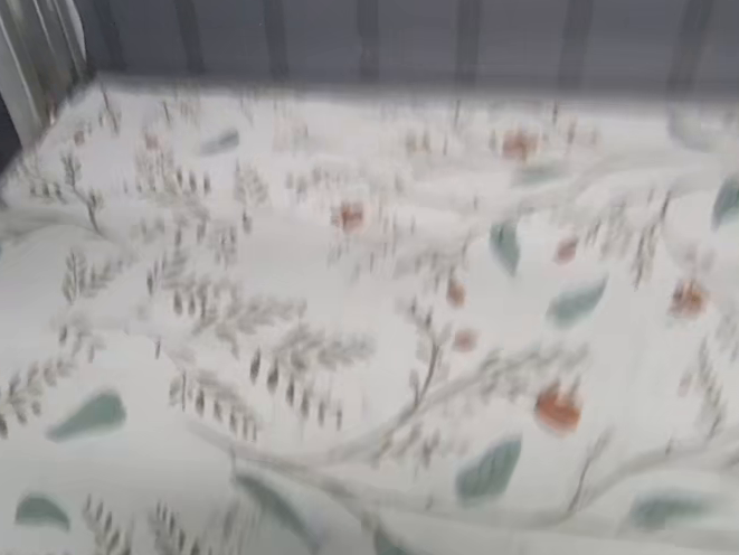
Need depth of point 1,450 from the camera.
About 10.6 in from the camera.
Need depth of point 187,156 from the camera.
About 15.3 in from the camera.
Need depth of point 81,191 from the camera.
About 14.6 in from the camera.
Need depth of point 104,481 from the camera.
About 10.2 in from the camera.
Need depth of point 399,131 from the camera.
About 15.5 in from the camera.
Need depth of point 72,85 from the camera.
About 18.7 in from the camera.
